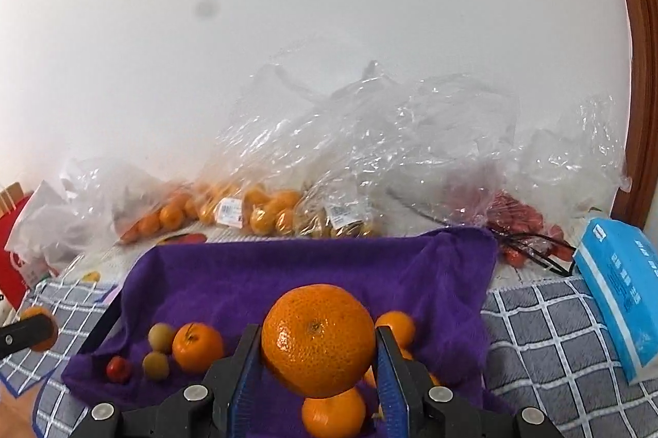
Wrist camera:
Between the small orange at (196, 345) and the smooth round orange at (316, 333), the one lying at greater depth is the small orange.
The span of the smooth round orange at (316, 333) from edge to edge is 1.6 inches.
